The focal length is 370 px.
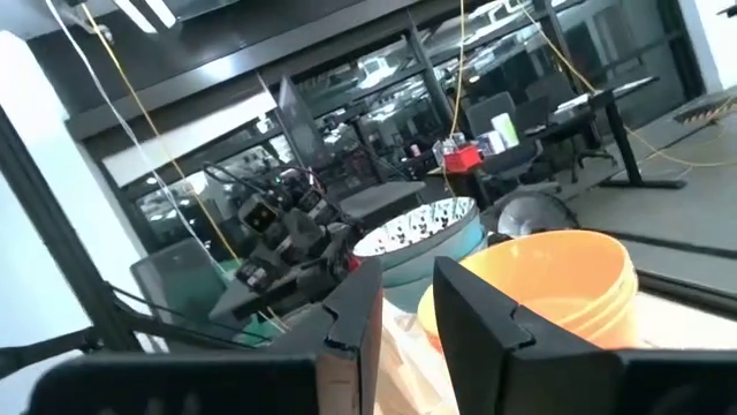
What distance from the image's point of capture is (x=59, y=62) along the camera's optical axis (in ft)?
9.115

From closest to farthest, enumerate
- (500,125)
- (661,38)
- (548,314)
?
(548,314) → (500,125) → (661,38)

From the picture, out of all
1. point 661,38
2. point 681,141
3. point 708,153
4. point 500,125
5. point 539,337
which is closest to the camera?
point 539,337

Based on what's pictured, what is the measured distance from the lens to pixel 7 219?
7.637 feet

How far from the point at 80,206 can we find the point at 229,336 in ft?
8.958

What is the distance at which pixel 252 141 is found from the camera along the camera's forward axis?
3175 mm

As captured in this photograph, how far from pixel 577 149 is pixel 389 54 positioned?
1825 millimetres

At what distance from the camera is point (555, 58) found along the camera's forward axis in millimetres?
3497

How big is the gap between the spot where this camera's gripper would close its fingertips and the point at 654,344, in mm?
422

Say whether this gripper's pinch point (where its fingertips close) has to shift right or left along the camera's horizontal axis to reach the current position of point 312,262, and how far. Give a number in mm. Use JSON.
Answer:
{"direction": "left", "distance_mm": 108}

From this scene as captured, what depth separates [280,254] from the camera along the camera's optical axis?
0.562m

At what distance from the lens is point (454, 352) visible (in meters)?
0.085

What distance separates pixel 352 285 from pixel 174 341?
71.4 cm

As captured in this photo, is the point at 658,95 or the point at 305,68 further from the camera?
the point at 658,95

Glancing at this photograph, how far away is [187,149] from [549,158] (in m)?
2.974

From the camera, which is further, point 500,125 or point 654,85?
point 654,85

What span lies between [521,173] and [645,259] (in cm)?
99.5

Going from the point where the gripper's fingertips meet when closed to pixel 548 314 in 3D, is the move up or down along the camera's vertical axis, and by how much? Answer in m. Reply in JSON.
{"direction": "down", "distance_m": 0.047}

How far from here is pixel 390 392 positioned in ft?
1.676

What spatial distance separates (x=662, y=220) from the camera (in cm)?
216.1

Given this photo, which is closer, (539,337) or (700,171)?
(539,337)

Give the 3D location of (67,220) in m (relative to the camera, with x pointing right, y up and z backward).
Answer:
(-0.505, -0.019, -0.610)

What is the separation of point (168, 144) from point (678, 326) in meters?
3.368

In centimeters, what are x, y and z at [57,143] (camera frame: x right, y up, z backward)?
(-228.5, 46.9, -267.3)

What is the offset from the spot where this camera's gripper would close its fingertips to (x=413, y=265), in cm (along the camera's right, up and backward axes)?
(1.9, -2.5, -17.9)

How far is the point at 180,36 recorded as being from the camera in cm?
292.6

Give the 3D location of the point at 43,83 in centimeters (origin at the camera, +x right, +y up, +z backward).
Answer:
(-240.5, 90.7, -269.8)
